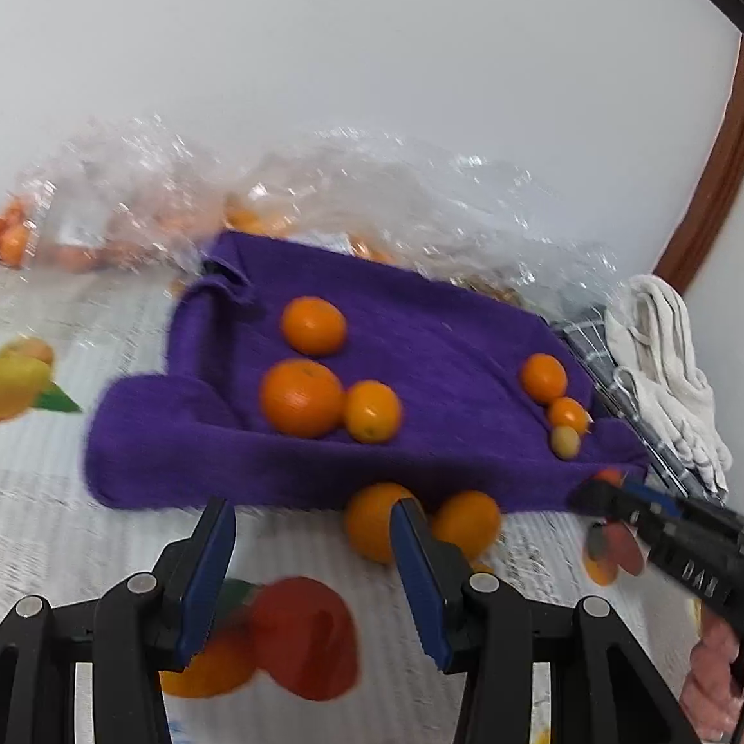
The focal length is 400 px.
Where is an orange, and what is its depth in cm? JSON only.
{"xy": [302, 394], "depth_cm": 18.2}
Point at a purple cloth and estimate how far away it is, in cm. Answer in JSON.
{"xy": [188, 435], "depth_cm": 13.8}
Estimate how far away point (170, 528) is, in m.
0.148
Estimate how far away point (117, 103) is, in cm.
26.0
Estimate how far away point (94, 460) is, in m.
0.138
